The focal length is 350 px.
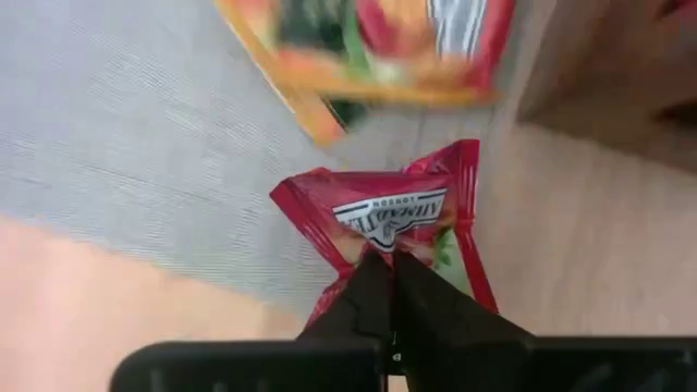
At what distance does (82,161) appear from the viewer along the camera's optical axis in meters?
0.142

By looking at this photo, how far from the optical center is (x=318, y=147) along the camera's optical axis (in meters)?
0.130

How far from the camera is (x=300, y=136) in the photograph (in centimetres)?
13.1

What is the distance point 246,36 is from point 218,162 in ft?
0.157

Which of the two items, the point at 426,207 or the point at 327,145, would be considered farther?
the point at 327,145

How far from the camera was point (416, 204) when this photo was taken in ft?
0.345

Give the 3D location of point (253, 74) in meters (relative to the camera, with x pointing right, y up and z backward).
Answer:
(-0.037, 0.048, -0.133)

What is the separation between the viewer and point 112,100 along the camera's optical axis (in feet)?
0.462

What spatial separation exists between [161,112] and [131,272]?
0.213 feet

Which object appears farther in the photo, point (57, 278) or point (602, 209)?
point (57, 278)

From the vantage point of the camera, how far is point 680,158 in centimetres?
11.5

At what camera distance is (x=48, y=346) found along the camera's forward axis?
5.65 inches

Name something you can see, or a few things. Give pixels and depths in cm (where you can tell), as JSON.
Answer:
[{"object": "orange-red packet", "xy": [376, 45], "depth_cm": 12.1}, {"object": "red tea packet", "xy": [383, 212]}]

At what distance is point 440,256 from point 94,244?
13.6 centimetres

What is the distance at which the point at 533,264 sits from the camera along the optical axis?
123 mm

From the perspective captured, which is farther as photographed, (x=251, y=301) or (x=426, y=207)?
(x=251, y=301)

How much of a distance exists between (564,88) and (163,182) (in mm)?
150

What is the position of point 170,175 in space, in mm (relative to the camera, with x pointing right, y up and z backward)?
(-71, 9, -138)
